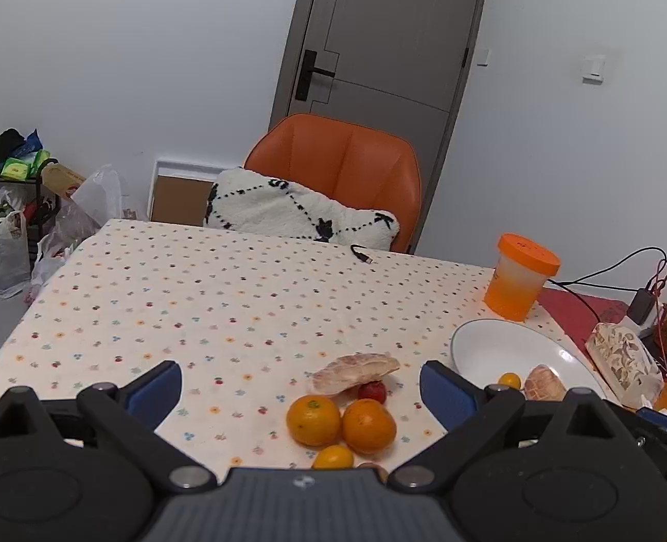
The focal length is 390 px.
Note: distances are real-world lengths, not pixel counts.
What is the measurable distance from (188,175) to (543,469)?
1703 millimetres

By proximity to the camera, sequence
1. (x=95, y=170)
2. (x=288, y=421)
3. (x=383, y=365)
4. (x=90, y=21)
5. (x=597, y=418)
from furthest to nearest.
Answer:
(x=95, y=170), (x=90, y=21), (x=383, y=365), (x=288, y=421), (x=597, y=418)

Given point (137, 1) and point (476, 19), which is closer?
point (137, 1)

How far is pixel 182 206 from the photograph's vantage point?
156.0 centimetres

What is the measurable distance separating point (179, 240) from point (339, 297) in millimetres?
229

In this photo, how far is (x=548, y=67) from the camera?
3.631ft

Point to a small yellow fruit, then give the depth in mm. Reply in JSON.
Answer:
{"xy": [333, 456], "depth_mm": 232}

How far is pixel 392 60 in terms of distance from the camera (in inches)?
60.71

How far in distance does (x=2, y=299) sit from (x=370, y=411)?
5.512ft

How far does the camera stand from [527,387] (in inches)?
13.95

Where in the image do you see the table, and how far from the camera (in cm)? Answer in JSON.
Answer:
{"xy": [224, 291], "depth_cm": 41.0}

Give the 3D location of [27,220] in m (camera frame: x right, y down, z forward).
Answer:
(-1.315, -0.227, 1.253)

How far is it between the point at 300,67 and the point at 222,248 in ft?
4.27

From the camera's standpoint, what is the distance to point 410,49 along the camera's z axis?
1532 millimetres

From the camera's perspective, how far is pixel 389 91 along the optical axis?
5.297ft

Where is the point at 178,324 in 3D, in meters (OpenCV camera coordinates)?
(-0.145, 0.051, 0.338)

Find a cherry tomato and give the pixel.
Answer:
(372,391)

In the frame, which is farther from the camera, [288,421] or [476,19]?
[476,19]

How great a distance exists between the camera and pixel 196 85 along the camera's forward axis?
1.43 m

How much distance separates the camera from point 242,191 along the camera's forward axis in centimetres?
88.0
